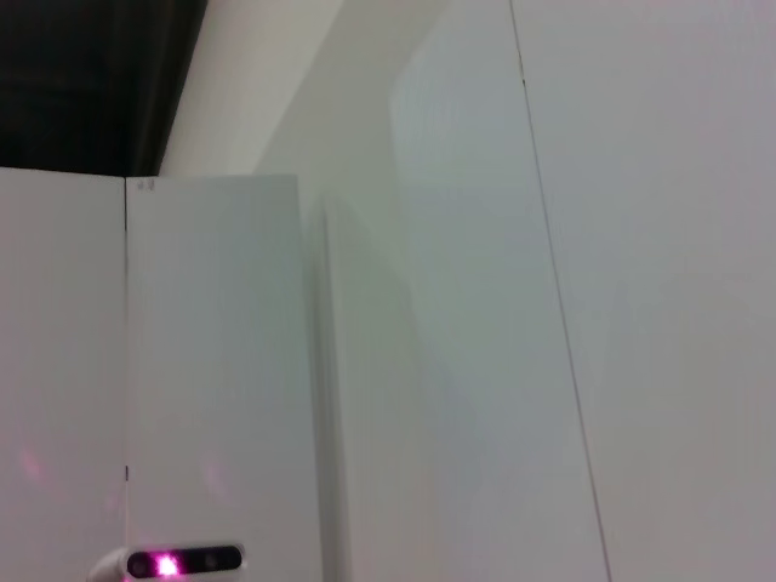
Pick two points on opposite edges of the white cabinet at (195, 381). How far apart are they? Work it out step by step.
Physical size ≈ 32.9 cm
Endpoints: (131, 384), (310, 378)
Size in the image = √((310 - 131)² + (384 - 378)²) = 179 px
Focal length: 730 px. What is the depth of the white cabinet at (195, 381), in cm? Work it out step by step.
Depth = focal length × physical size / size in the image = 730 × 32.9 / 179 = 134.2 cm
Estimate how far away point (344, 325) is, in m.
1.381
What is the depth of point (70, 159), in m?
3.681
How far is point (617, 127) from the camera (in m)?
0.744
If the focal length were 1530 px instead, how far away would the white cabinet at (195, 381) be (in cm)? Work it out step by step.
Depth = focal length × physical size / size in the image = 1530 × 32.9 / 179 = 281.2 cm
